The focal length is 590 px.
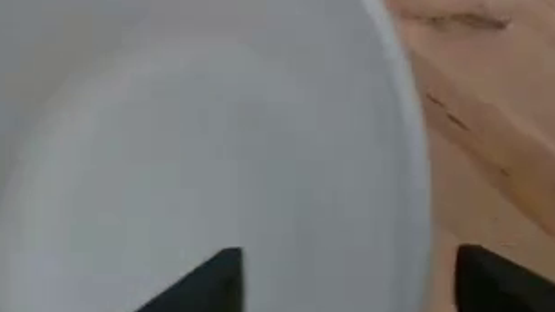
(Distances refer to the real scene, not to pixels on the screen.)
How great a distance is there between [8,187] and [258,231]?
0.291 feet

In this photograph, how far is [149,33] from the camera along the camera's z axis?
180 mm

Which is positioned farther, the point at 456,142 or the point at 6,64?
the point at 6,64

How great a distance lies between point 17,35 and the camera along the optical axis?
0.587ft

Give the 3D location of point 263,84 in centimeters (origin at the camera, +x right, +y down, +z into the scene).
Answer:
(-0.4, -2.1, 17.2)

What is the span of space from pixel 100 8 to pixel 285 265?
0.093 metres

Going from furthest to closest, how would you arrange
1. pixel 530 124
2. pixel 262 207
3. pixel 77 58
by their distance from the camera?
pixel 77 58 > pixel 262 207 > pixel 530 124

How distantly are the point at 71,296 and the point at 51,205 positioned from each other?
0.100 ft

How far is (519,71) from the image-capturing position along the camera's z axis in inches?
5.84

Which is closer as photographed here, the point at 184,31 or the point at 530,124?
the point at 530,124

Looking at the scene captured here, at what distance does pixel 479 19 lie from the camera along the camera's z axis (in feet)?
0.509

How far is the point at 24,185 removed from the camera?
19.6cm

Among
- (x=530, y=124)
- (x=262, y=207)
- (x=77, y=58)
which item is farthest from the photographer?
(x=77, y=58)

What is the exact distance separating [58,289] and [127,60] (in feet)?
0.248

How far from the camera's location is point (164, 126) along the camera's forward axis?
185 millimetres

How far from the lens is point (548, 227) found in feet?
0.453

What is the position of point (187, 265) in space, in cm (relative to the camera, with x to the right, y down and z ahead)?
(-2.6, 3.2, 17.2)

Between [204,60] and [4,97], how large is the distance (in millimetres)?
65

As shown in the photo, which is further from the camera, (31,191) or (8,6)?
(31,191)

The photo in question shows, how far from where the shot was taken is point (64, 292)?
0.187 metres

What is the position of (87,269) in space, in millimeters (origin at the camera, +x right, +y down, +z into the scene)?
(-59, 36, 186)

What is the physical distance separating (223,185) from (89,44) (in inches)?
2.41

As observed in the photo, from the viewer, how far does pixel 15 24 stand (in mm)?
177
